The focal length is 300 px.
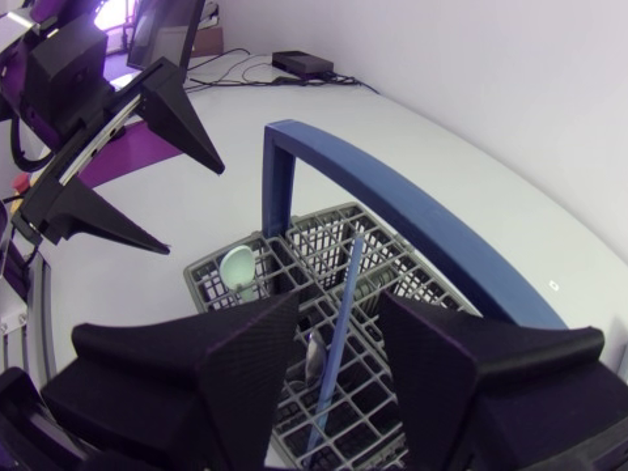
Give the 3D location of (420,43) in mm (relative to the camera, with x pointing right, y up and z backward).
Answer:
(273, 509, -634)

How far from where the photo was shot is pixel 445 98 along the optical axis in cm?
65.3

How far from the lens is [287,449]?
11.4cm

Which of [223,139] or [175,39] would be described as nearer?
[223,139]

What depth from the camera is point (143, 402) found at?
0.035m

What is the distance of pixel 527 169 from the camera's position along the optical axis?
538mm

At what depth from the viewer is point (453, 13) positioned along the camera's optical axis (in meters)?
0.512

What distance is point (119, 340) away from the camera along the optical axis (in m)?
0.042

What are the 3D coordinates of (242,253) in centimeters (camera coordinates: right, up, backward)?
(-4.1, -1.0, -16.6)

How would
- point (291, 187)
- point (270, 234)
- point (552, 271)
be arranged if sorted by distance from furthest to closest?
point (552, 271) > point (270, 234) > point (291, 187)

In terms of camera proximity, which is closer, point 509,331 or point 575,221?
point 509,331

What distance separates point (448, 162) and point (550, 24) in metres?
0.401

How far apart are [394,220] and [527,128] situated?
643mm

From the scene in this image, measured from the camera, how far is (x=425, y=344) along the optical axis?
6.2 cm

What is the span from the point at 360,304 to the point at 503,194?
0.474 meters

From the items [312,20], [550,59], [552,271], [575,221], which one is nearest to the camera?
[552,271]

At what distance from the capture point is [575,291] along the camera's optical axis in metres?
0.324

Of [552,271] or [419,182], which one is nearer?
[552,271]

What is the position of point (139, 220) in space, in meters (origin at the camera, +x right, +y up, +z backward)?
(-0.256, 0.019, -0.382)

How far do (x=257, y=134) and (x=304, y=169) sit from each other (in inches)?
6.36

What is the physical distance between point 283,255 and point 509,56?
64.7 cm

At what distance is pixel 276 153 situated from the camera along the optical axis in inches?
6.13

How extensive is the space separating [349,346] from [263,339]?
10.1 cm
